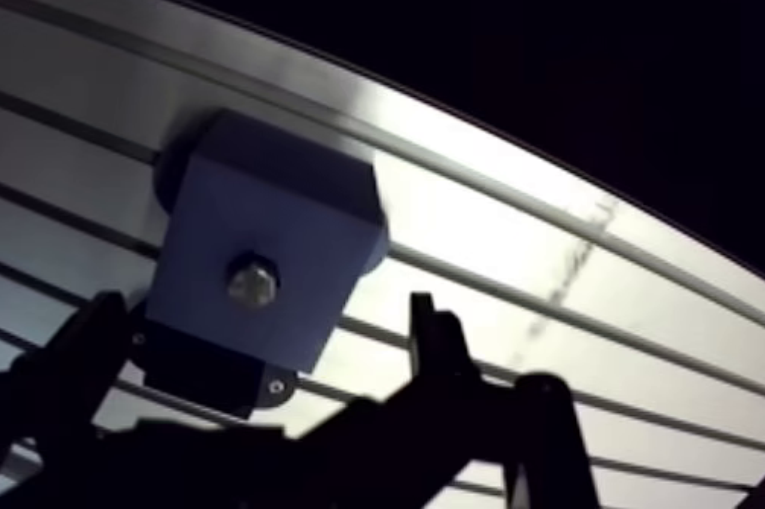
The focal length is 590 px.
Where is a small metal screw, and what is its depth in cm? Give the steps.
Pixel: (253, 286)
Opposite edges: (231, 274), (276, 297)
Apparent size = √((276 − 231)² + (297 − 274)²) = 51 px
Physical size ≈ 1.9 cm
Distance = focal length × physical size / apparent size = 590 × 1.9 / 51 = 22.0 cm
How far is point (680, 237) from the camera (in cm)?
29.9
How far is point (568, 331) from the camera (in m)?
0.32
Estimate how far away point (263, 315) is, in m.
0.23
